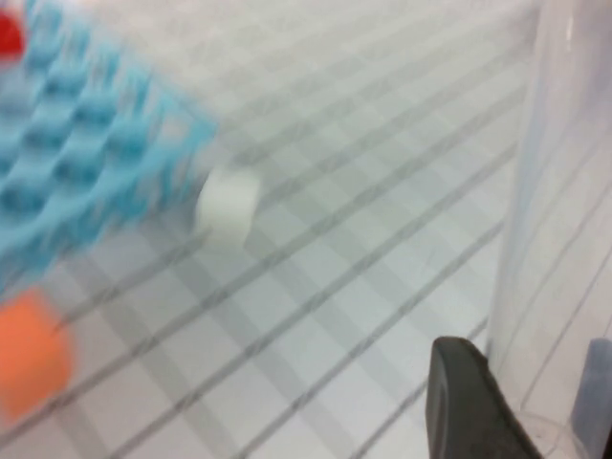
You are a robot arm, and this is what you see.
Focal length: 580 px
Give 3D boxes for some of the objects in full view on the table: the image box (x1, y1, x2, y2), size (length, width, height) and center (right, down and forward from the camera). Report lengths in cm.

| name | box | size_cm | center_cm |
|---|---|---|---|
| white plastic cap | [195, 170, 260, 249] | [7.3, 3.6, 2.9] | [-5.0, -2.5, 39.9] |

